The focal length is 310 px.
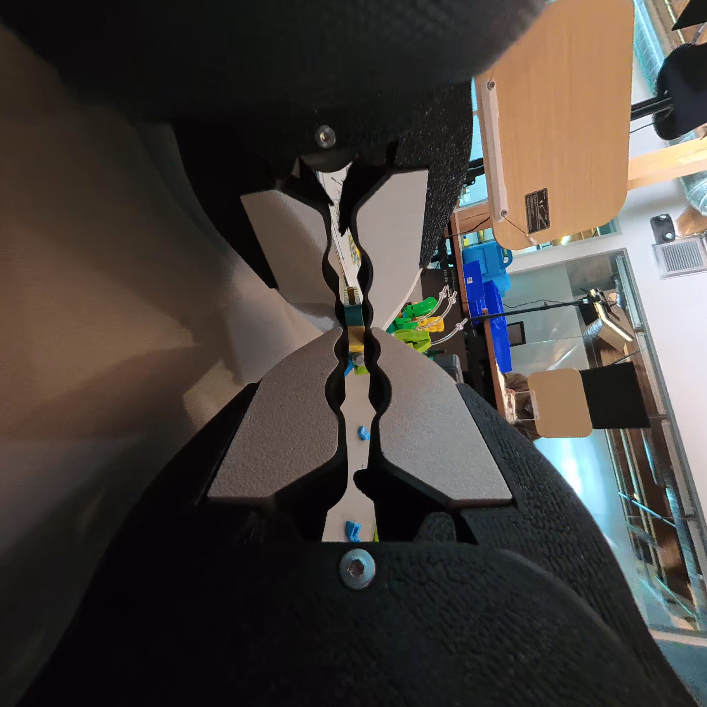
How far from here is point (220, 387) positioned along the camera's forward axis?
0.130m

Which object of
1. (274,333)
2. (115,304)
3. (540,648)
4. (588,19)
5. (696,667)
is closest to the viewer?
(540,648)

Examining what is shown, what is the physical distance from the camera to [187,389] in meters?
0.115

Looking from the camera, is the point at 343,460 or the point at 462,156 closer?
the point at 343,460

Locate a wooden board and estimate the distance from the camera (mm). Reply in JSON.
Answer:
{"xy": [559, 112], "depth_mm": 501}

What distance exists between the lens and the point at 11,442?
7.3cm

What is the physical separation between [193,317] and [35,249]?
47 millimetres

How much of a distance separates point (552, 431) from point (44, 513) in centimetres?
187.0

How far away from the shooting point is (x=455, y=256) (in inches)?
76.73

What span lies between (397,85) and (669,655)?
5.117m

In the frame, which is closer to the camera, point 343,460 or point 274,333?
point 343,460

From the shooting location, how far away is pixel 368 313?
5.83 inches

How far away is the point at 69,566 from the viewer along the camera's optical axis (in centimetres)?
7.9

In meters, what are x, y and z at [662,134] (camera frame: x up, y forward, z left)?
(1.181, 1.642, -1.669)

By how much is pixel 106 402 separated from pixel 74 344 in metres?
0.018

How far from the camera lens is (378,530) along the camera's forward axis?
25.1cm

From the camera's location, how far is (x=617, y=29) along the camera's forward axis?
1.502 ft

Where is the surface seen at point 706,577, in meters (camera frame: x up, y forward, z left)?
(-2.017, 2.766, -3.189)
